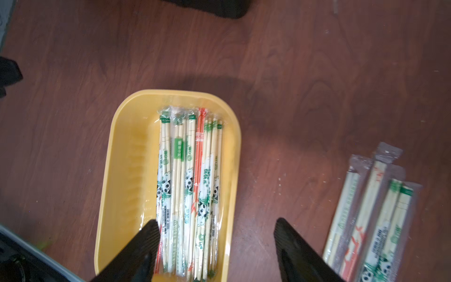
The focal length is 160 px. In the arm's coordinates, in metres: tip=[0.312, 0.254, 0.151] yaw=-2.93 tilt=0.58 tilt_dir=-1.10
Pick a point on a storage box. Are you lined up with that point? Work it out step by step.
Storage box: at (131, 171)
Going straight down, the gripper lands at: (231, 198)
Gap right in the picture ≈ -0.151 m
Gap up in the picture ≈ 0.018 m
Picture right, in the arm's axes = (cos(yaw), sin(yaw)) = (cos(-2.93), sin(-2.93)) = (-0.978, -0.210)
Picture up, in the arm's axes = (-sin(yaw), cos(yaw)) = (0.210, -0.978)
Move = gap right · picture right + gap up · picture up = -0.151 · (-0.978, -0.210) + 0.018 · (0.210, -0.978) = (0.151, 0.014) m
New position = tip + move = (0.312, 0.254) + (0.151, 0.014) = (0.463, 0.268) m
Distance to move = √(0.151² + 0.014²) = 0.152 m
Lined up (within 0.02 m)? 0.152 ≥ 0.02, so no
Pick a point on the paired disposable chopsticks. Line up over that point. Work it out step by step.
Paired disposable chopsticks: at (190, 171)
Going straight down, the gripper lands at: (231, 198)
Gap right in the picture ≈ -0.061 m
Gap up in the picture ≈ 0.020 m
Picture right, in the arm's axes = (cos(yaw), sin(yaw)) = (cos(-2.93), sin(-2.93)) = (-0.978, -0.210)
Picture up, in the arm's axes = (-sin(yaw), cos(yaw)) = (0.210, -0.978)
Move = gap right · picture right + gap up · picture up = -0.061 · (-0.978, -0.210) + 0.020 · (0.210, -0.978) = (0.064, -0.007) m
New position = tip + move = (0.312, 0.254) + (0.064, -0.007) = (0.376, 0.247) m
Distance to move = √(0.064² + (-0.007)²) = 0.064 m
Lined up before moving (within 0.02 m)? 0.064 ≥ 0.02, so no
